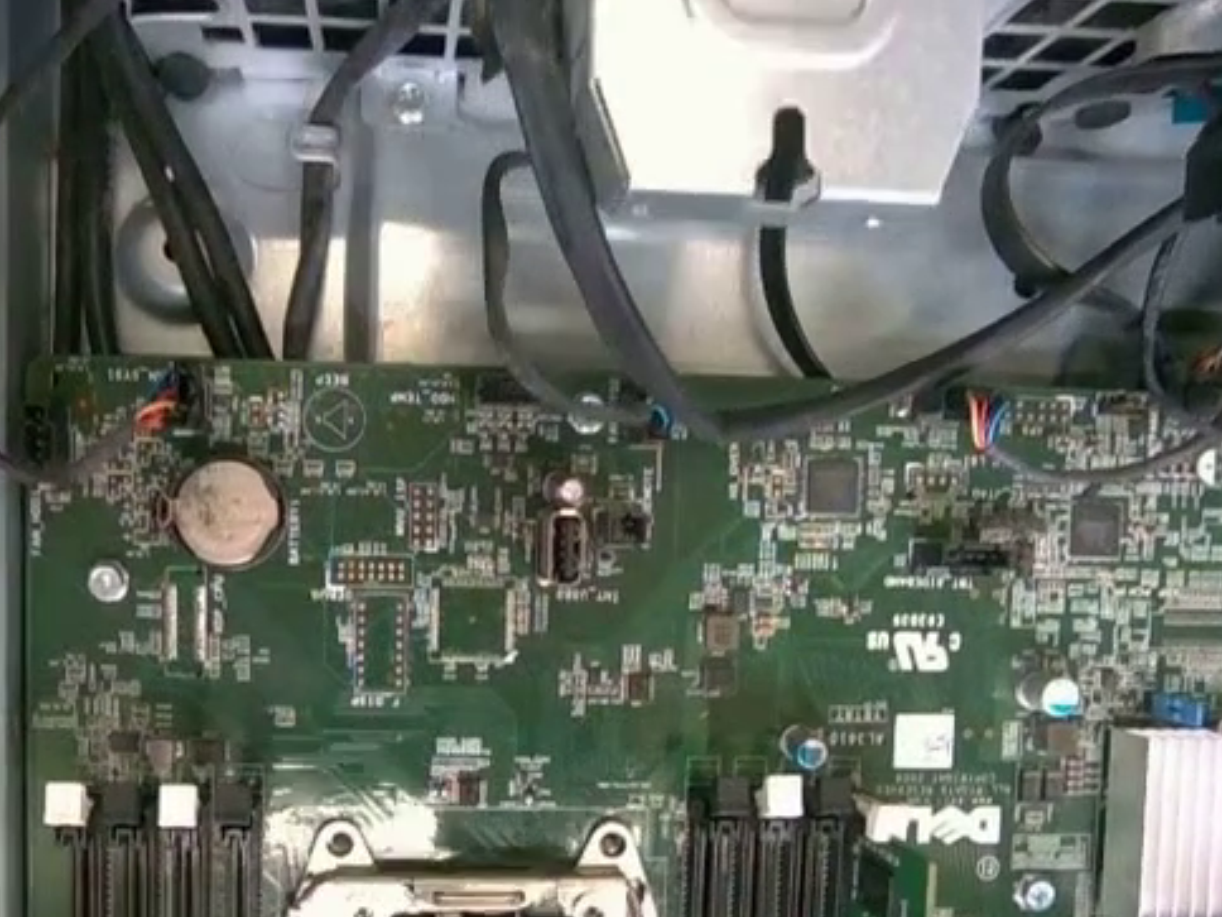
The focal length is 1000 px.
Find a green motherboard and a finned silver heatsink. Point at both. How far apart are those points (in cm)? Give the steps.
Green motherboard: pixel (440, 615), depth ~ 20.5 cm
Finned silver heatsink: pixel (1190, 791), depth ~ 20.5 cm
Difference in the image plane ~ 16.0 cm
Depth difference = 20.5 - 20.5 = 0.0 cm
Straight-line distance = sqrt(difference in the image plane**2 + depth difference**2) = sqrt(16.0**2 + 0.0**2) = 16.0 cm
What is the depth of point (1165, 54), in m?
0.192
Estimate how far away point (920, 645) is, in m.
0.212
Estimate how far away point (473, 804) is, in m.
0.208
